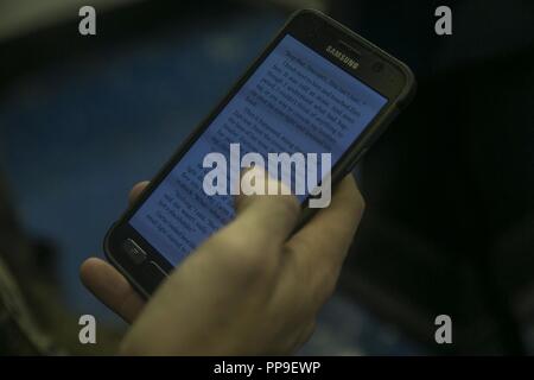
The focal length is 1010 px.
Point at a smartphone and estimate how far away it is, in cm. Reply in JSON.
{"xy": [266, 119], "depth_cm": 45.7}
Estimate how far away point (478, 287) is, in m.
0.605
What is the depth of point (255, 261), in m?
0.367
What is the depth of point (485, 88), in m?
0.558
